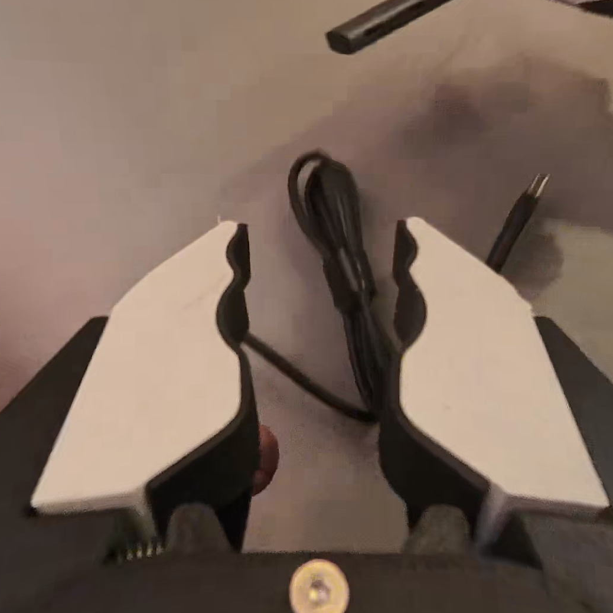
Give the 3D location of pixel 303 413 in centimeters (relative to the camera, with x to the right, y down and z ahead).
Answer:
(0.0, 4.4, 21.2)

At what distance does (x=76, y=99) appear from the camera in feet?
0.843

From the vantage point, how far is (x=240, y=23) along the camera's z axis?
0.264 metres

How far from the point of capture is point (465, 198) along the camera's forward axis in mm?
232

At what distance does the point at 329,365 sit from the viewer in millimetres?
217

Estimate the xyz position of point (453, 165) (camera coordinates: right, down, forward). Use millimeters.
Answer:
(77, -74, 236)

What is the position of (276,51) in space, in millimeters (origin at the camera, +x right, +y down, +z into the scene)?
(-16, -147, 258)

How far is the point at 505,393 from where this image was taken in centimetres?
7.6

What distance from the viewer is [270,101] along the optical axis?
0.251 meters

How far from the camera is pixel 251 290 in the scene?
0.227 m

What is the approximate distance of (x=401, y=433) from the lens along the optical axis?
0.072 meters

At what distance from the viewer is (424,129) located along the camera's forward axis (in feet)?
0.794
